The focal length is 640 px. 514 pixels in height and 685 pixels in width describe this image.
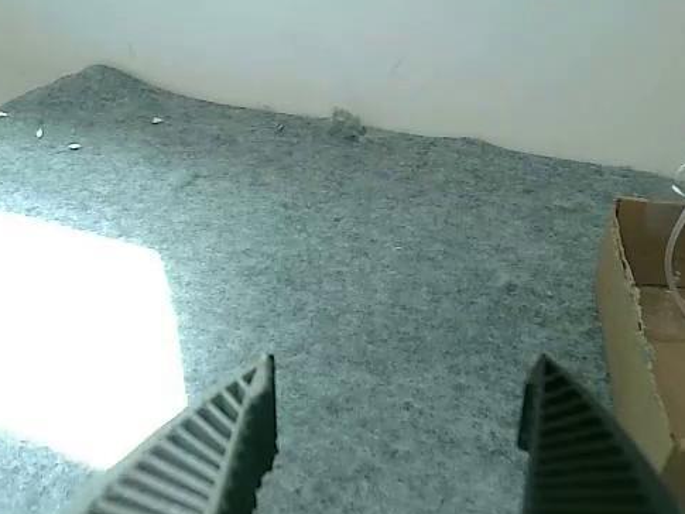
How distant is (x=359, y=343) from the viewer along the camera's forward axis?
1.258ft

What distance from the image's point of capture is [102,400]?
34.7cm

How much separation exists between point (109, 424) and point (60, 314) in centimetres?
10.1

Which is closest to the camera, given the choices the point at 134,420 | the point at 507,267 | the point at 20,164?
the point at 134,420

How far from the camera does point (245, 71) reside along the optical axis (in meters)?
0.674

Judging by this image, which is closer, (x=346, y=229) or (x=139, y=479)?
(x=139, y=479)

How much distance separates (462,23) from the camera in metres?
0.566

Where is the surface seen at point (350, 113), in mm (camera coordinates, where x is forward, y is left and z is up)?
(651, -9, 146)

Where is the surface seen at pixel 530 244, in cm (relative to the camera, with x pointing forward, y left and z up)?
(46.3, -13.6, 0.9)

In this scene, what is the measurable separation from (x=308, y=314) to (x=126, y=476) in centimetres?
31.5

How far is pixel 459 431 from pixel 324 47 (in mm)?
425

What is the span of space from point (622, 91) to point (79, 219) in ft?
1.505

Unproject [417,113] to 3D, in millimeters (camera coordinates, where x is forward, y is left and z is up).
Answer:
(634, -74, 142)

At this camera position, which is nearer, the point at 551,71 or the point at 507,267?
the point at 507,267

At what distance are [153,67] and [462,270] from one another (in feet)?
1.489

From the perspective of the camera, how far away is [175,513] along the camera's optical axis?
0.273 ft

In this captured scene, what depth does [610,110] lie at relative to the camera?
56.6 cm

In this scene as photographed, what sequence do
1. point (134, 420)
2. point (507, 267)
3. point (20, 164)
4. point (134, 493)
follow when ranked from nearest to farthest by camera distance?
point (134, 493)
point (134, 420)
point (507, 267)
point (20, 164)

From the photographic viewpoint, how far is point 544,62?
56.1cm

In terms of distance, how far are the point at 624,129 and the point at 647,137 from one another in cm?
2.1

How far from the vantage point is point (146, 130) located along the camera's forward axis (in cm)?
59.5

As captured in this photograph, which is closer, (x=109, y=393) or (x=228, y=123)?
(x=109, y=393)

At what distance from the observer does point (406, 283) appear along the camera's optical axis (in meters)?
0.429
